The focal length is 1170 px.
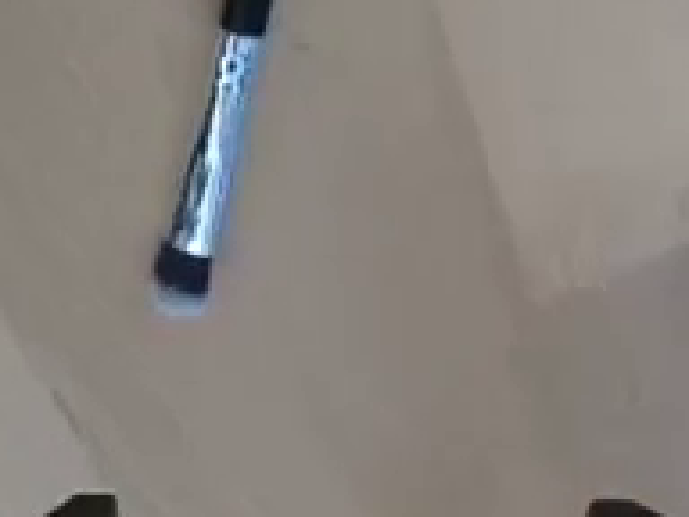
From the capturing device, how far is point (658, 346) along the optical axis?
0.25m

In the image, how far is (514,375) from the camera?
9.75 inches

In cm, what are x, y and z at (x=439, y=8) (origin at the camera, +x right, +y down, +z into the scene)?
(1.6, -4.3, 20.9)

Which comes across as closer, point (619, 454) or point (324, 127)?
point (324, 127)

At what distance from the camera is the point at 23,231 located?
206 mm

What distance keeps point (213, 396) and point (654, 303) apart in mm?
94

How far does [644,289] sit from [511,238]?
3.4 centimetres

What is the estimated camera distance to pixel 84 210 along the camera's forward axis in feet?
0.68

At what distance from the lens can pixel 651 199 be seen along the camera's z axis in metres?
0.24

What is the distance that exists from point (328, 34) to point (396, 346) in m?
0.07

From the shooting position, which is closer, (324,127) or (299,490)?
(324,127)

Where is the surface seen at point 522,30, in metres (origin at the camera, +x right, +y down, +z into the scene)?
(0.031, -0.040, 0.215)

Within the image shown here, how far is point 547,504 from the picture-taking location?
0.27m

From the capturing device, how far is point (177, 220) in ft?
0.69

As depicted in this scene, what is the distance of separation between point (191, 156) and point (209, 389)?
0.161 feet

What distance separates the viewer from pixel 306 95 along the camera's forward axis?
20.9 cm

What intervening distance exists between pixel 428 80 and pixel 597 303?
63 millimetres

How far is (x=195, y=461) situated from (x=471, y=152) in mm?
83

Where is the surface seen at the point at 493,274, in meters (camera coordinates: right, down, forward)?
(0.029, 0.004, 0.236)

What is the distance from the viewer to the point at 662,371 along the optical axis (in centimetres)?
25.7
